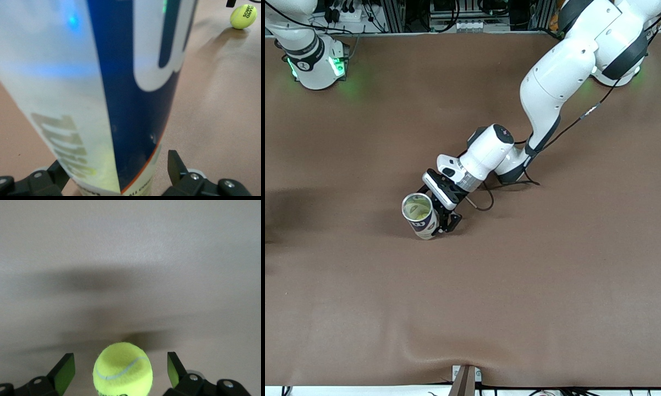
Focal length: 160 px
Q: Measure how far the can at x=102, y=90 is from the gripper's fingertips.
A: 119mm
